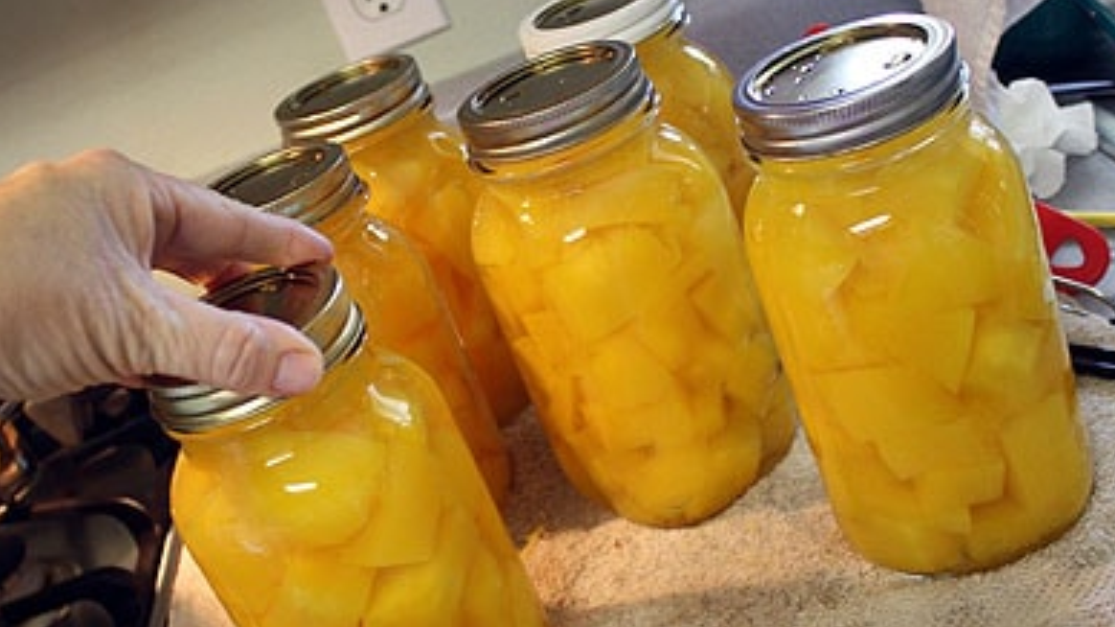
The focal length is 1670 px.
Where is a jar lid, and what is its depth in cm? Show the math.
Location: (849, 84)
Edges: (739, 119), (958, 53)
Size in pixels = sqrt((958 - 739)^2 + (119 - 53)^2) = 229 px
True size ≈ 7.4 cm
Distance = focal length * true size / size in pixels = 1670 * 7.4 / 229 = 54.0 cm
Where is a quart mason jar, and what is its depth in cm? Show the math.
Location: (909, 297)
Edges: (834, 33), (984, 568)
Size in pixels = sqrt((984 - 834)^2 + (568 - 33)^2) = 556 px
True size ≈ 18.3 cm
Distance = focal length * true size / size in pixels = 1670 * 18.3 / 556 = 55.0 cm
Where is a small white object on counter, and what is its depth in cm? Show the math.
Location: (1041, 130)
Edges: (995, 81), (1064, 171)
Size in pixels = sqrt((1064 - 995)^2 + (171 - 81)^2) = 113 px
True size ≈ 5.1 cm
Distance = focal length * true size / size in pixels = 1670 * 5.1 / 113 = 75.4 cm
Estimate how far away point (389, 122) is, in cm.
69.3
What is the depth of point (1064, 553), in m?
0.570
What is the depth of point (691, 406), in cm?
63.4
